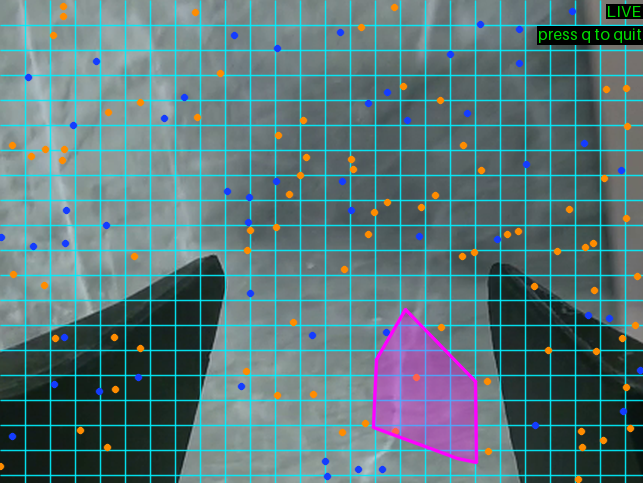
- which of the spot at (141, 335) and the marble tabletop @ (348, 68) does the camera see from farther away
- the marble tabletop @ (348, 68)
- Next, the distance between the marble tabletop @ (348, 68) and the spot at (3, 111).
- 9.9 centimetres
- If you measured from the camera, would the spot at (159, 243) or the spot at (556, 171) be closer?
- the spot at (556, 171)
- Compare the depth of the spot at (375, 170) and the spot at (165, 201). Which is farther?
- the spot at (165, 201)
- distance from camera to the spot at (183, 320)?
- 12.7 centimetres
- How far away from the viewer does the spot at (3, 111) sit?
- 16.7 centimetres
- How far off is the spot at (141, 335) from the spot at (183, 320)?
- 2.2 centimetres
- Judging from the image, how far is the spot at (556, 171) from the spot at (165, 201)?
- 10.5 centimetres
